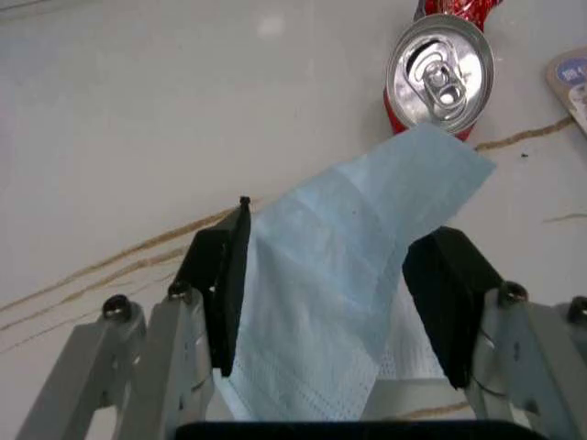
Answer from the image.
Input: does the surface at x=60, y=211 sit further than 30 centimetres away from the lens
Answer yes or no.
Output: no
Input: Which object, the surface at x=340, y=18 or the red can at x=437, y=79, has more distance to the camera?
Output: the surface at x=340, y=18
Input: Compute the depth of the surface at x=170, y=171 in camera coordinates. Answer in centimeters. Round it. Don't use digits.
Output: nineteen centimetres
